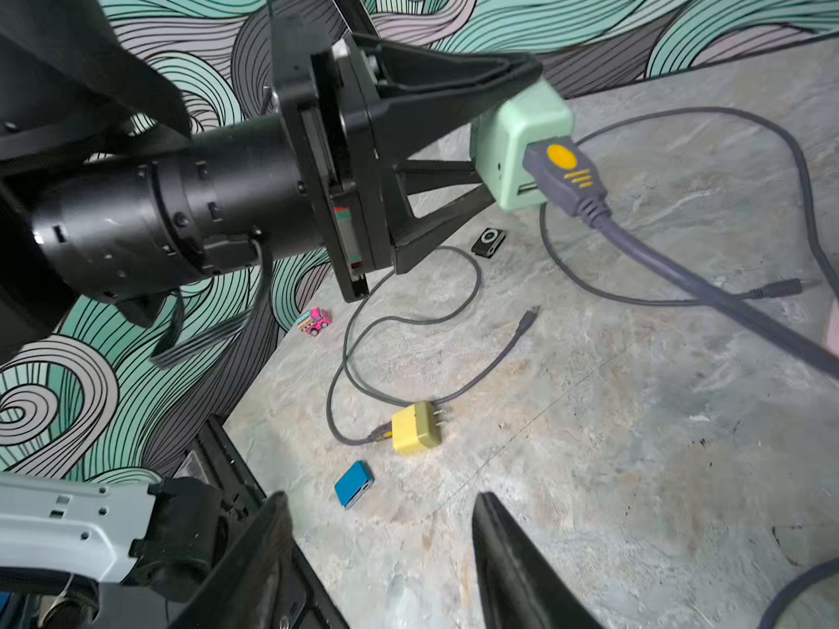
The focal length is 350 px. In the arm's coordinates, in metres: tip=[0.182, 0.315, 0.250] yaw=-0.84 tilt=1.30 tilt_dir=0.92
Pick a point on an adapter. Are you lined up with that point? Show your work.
Adapter: at (518, 145)
Where the gripper would land, going straight down: (586, 619)
Offset right in the picture ≈ 0.071 m (as if seen from straight overhead; perspective puts the point's pixel left of the landing spot)
Offset up in the picture ≈ 0.104 m
Picture right, in the arm's axes = (cos(yaw), sin(yaw)) = (cos(-0.84), sin(-0.84)) = (0.667, -0.745)
Picture up, in the arm's axes = (-sin(yaw), cos(yaw)) = (0.745, 0.667)
Move = offset right × picture right + offset up × picture up = 0.071 × (0.667, -0.745) + 0.104 × (0.745, 0.667) = (0.125, 0.016) m
Target = tip + move = (0.182, 0.315) + (0.125, 0.016) = (0.307, 0.331) m
Length of the move = √(0.125² + 0.016²) = 0.126 m
Lined up (within 0.02 m)? 0.126 ≥ 0.02, so no
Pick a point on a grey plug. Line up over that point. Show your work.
Grey plug: at (562, 174)
Where the gripper would land, going straight down: (586, 619)
Offset right in the picture ≈ 0.078 m (as if seen from straight overhead; perspective puts the point's pixel left of the landing spot)
Offset up in the picture ≈ 0.087 m
Picture right, in the arm's axes = (cos(yaw), sin(yaw)) = (cos(-0.84), sin(-0.84)) = (0.667, -0.745)
Picture up, in the arm's axes = (-sin(yaw), cos(yaw)) = (0.745, 0.667)
Move = offset right × picture right + offset up × picture up = 0.078 × (0.667, -0.745) + 0.087 × (0.745, 0.667) = (0.117, 0.000) m
Target = tip + move = (0.182, 0.315) + (0.117, 0.000) = (0.299, 0.315) m
Length of the move = √(0.117² + 0.000²) = 0.117 m
Already lined up (within 0.02 m)? 0.117 ≥ 0.02, so no
